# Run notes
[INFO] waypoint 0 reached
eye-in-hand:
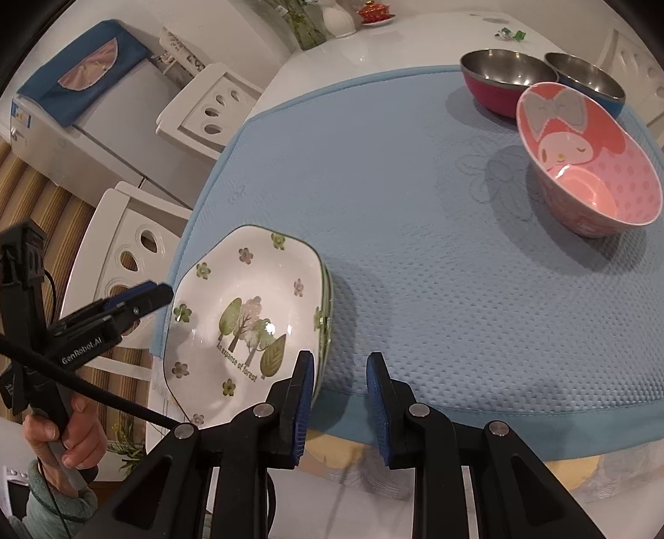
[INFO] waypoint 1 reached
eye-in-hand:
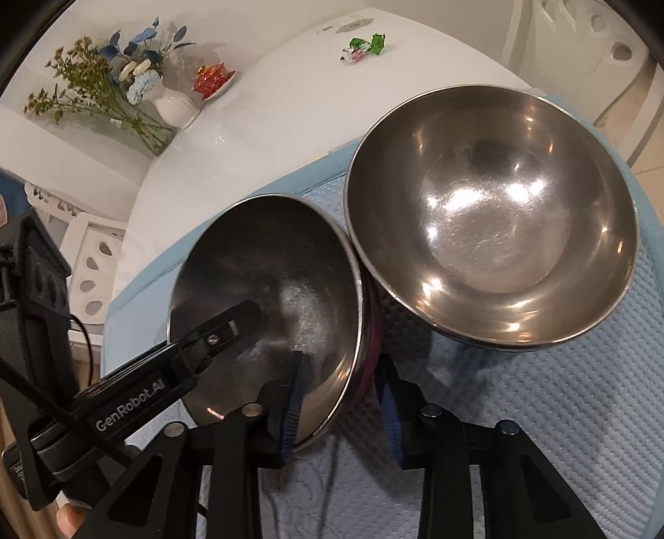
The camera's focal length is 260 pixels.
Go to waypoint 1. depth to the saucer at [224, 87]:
0.496m
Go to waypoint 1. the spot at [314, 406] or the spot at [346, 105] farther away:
the spot at [346, 105]
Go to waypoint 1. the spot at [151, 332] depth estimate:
0.262m
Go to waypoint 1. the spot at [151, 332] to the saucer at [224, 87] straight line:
0.580m
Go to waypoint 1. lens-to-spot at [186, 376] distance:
0.096m
